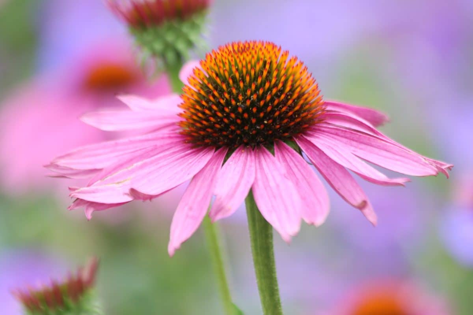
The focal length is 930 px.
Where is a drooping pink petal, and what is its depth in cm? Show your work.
Location: (147, 175)
Edge pixels: (75, 197), (212, 151)
Span in pixels = √((212 - 75)² + (197 - 151)²) = 145 px
Actual span ≈ 3.2 cm
Depth = focal length × actual span / span in pixels = 930 × 3.2 / 145 = 20.5 cm
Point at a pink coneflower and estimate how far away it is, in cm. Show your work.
Location: (241, 146)
Edge pixels: (49, 166), (449, 166)
Span in pixels = 449 - 49 = 400 px
Actual span ≈ 9.0 cm
Depth = focal length × actual span / span in pixels = 930 × 9.0 / 400 = 20.9 cm
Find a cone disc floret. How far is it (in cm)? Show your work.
Location: (249, 97)
Edge pixels: (181, 106), (317, 88)
Span in pixels = √((317 - 181)² + (106 - 88)²) = 137 px
Actual span ≈ 3.2 cm
Depth = focal length × actual span / span in pixels = 930 × 3.2 / 137 = 21.7 cm
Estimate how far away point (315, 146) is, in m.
0.20
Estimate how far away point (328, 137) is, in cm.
20.7
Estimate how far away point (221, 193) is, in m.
0.19
